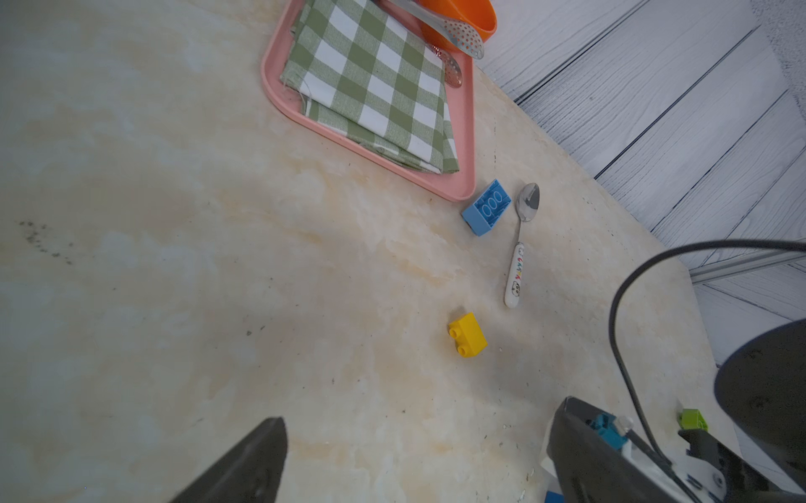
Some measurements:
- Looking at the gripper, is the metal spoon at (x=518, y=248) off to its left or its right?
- right
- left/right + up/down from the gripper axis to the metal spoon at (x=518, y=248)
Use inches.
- 5.0 inches to the right, then 1.8 inches down
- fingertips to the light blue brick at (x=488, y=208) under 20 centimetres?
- no
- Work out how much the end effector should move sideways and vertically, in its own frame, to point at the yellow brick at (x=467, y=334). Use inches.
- 1.9 inches to the right, then 2.8 inches down
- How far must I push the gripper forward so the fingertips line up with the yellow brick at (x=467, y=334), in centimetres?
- 13.2 centimetres
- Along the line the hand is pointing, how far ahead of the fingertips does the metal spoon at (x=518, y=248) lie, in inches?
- 9.8 inches
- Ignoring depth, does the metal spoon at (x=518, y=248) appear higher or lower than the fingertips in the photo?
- higher
